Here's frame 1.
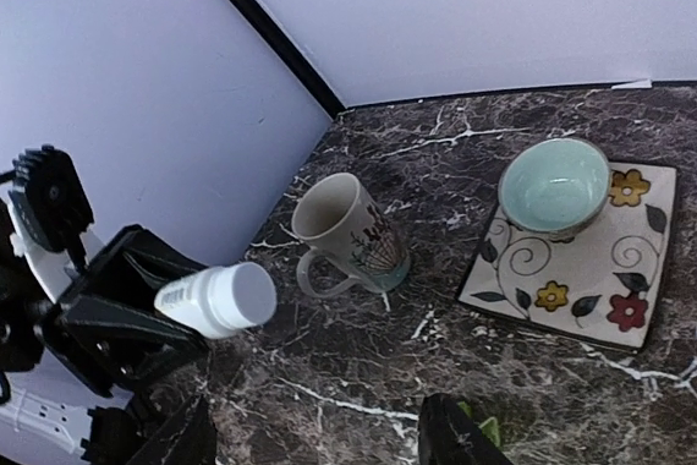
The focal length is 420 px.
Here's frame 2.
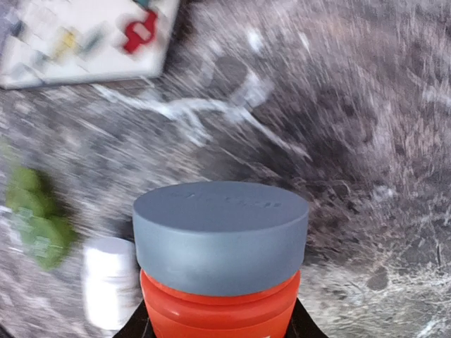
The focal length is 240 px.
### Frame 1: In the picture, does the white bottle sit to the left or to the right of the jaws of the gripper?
Left

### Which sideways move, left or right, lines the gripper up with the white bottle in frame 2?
Left

